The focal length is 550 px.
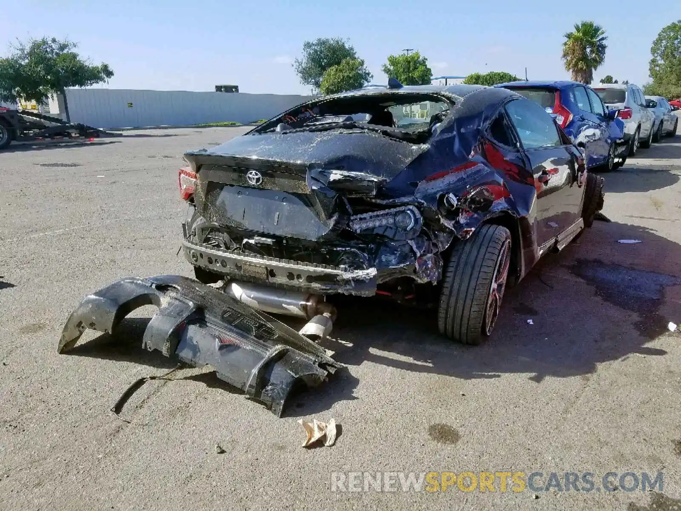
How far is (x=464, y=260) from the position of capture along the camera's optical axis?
333 centimetres

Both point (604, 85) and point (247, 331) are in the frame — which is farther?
point (604, 85)

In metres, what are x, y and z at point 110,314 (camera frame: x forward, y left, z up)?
(3.24, 1.35, -0.34)

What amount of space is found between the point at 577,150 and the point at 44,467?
4.86m

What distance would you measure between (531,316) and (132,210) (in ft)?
18.8

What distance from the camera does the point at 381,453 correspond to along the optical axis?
252 centimetres

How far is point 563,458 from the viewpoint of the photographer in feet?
8.15

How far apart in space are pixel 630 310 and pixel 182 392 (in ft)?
10.9

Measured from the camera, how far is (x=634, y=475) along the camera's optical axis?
2.37 metres

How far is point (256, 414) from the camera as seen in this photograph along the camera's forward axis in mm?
2814

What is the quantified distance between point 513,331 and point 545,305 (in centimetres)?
65

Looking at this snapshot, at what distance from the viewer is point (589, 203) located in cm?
593

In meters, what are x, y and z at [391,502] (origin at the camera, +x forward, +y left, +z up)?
(2.23, -0.21, -0.99)

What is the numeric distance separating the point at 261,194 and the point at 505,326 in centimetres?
195

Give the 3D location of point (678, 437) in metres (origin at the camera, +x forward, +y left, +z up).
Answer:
(2.62, -1.60, -0.86)

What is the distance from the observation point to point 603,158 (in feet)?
32.8

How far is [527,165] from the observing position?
3939 mm

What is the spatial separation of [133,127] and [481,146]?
38136mm

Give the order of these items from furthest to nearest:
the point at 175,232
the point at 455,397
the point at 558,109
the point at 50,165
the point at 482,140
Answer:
the point at 50,165, the point at 558,109, the point at 175,232, the point at 482,140, the point at 455,397

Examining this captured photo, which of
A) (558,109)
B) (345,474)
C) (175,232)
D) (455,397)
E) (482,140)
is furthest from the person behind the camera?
(558,109)

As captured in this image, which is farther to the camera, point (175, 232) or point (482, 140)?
point (175, 232)

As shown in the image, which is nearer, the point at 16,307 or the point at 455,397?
the point at 455,397

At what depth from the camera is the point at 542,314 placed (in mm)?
4156
